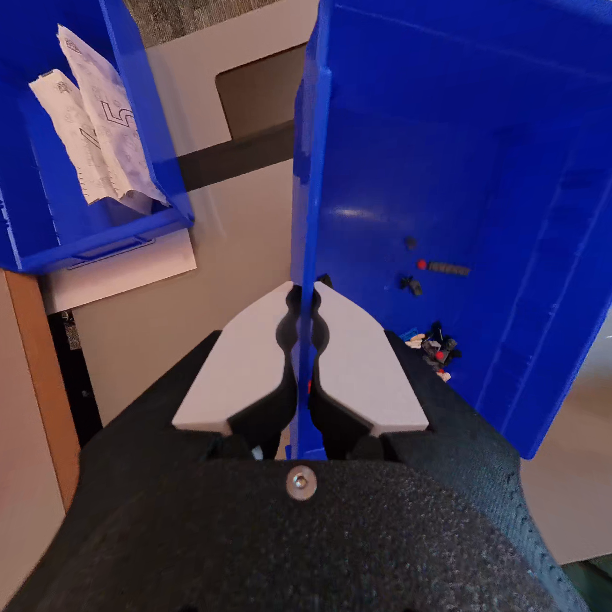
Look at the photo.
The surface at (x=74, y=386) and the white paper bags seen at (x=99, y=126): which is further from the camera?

the surface at (x=74, y=386)

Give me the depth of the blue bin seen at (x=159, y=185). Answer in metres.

0.236 m

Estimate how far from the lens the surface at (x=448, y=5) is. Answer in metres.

0.112 m

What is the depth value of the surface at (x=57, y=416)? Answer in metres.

0.290 m

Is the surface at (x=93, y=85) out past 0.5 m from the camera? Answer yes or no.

no

